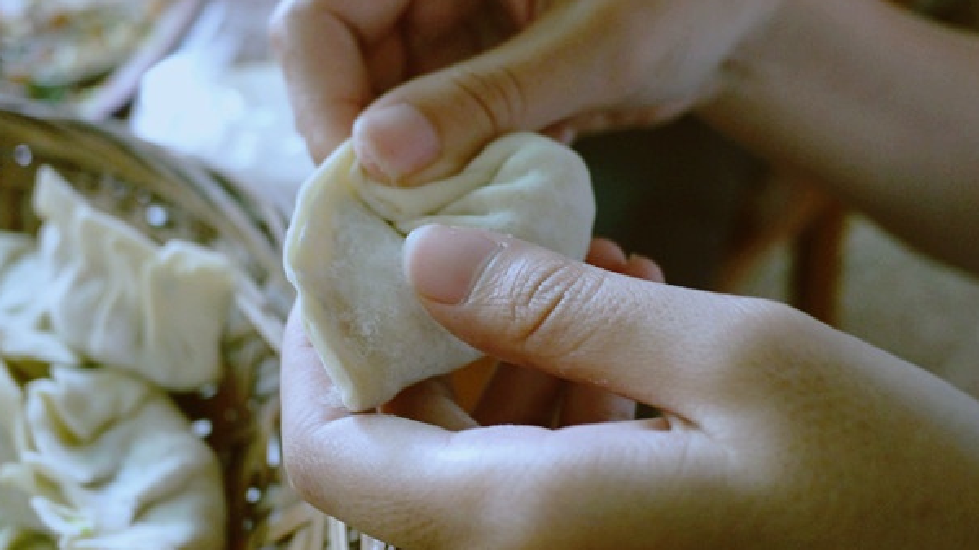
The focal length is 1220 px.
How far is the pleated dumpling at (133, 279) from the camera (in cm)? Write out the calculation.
Edge pixels: (32, 202), (231, 304)
Real size ≈ 5.6 cm
Apparent size = √((231 − 32)² + (304 − 202)²) = 224 px
Depth = focal length × real size ÷ apparent size = 1220 × 5.6 ÷ 224 = 30.5 cm
